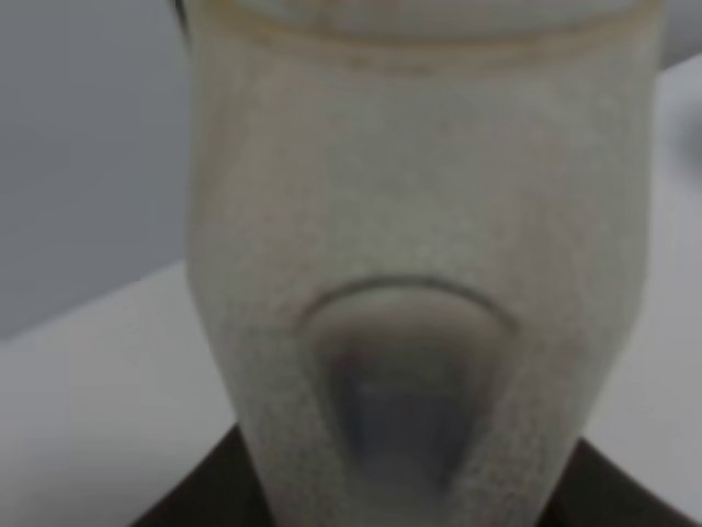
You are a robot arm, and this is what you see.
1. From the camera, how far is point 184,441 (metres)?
approximately 0.228 m
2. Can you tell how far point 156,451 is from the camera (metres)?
approximately 0.226 m
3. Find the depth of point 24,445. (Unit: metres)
approximately 0.235 m
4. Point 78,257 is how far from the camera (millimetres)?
approximately 311 mm
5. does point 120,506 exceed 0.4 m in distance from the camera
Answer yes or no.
no
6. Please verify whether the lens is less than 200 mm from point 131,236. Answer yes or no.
no
